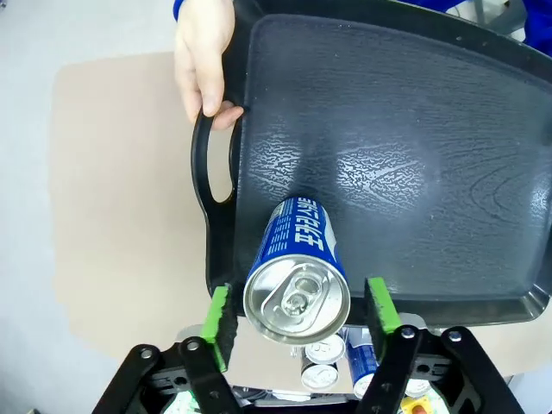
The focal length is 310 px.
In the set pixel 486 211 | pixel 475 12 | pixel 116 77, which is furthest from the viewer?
pixel 475 12

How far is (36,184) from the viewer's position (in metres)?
0.484

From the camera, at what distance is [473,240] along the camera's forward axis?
1.021 ft

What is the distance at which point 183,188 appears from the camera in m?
0.472

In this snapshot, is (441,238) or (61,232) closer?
(441,238)

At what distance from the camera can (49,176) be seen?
1.573 feet

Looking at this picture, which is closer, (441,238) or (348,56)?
(348,56)

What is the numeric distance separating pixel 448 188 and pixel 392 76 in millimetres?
130

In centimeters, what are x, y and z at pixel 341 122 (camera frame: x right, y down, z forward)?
(5.8, -9.6, 28.8)

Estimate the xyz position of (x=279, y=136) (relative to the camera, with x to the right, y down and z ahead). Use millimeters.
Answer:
(-2, -83, 296)

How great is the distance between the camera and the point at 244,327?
0.527 m

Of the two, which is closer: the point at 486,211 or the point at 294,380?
the point at 486,211

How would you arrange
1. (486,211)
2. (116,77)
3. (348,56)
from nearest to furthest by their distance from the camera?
(348,56)
(486,211)
(116,77)

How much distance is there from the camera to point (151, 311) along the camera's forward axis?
0.532m

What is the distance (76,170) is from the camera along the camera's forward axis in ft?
1.557

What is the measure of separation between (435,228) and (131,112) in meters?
0.473

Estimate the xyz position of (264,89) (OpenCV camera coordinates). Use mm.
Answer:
(-17, -129, 284)

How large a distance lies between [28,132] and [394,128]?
65.8cm

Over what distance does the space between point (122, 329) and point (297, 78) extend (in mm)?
560

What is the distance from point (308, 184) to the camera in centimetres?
30.7

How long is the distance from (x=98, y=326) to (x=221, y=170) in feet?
1.409

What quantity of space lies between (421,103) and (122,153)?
1.468ft

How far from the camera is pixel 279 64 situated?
10.86 inches
